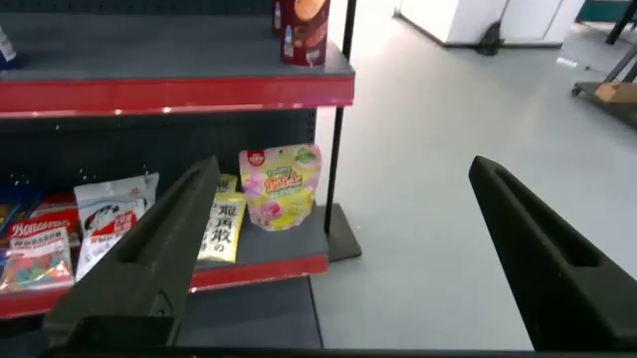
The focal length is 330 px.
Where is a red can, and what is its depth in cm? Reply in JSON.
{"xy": [302, 46], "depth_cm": 42.9}
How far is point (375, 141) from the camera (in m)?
1.98
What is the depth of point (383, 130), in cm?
206.8
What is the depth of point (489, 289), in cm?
131.8
